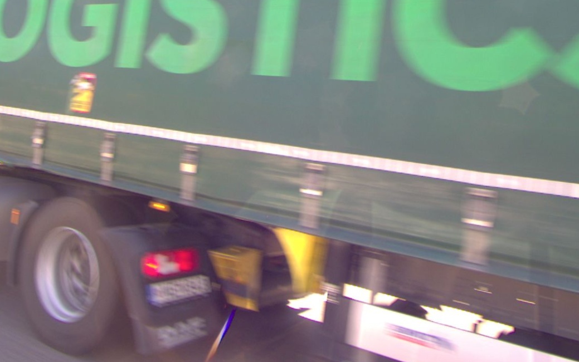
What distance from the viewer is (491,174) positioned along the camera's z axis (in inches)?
83.5

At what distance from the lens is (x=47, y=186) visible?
4.47m

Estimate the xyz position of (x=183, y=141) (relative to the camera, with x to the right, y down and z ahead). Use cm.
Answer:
(-59, -21, 304)

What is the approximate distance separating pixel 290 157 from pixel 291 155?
0.01m

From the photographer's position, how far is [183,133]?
3.06m

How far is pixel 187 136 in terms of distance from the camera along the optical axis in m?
3.06

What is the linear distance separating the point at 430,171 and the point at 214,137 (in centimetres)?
119

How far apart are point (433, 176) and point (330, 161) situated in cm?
51

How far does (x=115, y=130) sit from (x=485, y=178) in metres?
2.10

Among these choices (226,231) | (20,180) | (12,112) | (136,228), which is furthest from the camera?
(20,180)

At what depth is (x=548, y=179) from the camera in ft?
6.67

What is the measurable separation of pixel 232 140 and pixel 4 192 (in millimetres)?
2220

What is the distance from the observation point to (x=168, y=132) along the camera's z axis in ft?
10.2

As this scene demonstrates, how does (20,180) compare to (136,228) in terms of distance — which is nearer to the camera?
(136,228)

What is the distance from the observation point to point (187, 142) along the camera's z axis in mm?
3034

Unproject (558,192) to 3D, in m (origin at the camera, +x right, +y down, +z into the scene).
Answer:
(1.00, 0.04, 2.02)

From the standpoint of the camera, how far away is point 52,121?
3638 mm

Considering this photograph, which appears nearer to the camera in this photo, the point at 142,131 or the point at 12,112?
the point at 142,131

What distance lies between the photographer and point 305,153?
103 inches

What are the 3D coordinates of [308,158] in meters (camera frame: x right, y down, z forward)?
(0.09, -0.11, 2.61)

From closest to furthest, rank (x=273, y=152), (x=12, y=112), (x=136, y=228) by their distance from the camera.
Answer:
(x=273, y=152)
(x=136, y=228)
(x=12, y=112)

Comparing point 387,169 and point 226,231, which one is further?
point 226,231

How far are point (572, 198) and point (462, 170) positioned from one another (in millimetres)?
400
